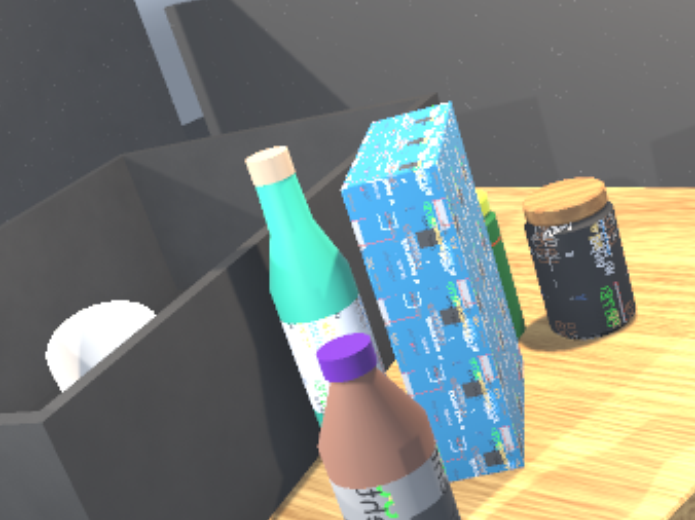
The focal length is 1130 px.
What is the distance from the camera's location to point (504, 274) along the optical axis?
0.913 metres

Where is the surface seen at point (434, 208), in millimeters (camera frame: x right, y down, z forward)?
(53, -31, 692)

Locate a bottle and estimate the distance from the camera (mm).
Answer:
(395, 494), 587 mm

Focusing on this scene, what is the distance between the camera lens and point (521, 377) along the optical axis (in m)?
0.854

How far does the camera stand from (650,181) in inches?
49.85

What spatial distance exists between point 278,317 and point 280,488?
4.88 inches

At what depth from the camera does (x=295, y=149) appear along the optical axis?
1.191 m

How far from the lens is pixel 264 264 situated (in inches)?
32.48

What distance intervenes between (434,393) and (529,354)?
191 millimetres

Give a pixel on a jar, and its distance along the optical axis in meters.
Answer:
[578, 257], 0.868 meters

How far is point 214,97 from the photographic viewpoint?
1817mm

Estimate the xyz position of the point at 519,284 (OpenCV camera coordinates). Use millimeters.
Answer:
(160, 23, 1049)

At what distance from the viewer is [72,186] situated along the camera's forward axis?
4.009 feet

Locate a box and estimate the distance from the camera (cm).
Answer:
(441, 288), 71.0 cm

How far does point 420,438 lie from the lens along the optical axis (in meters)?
0.590
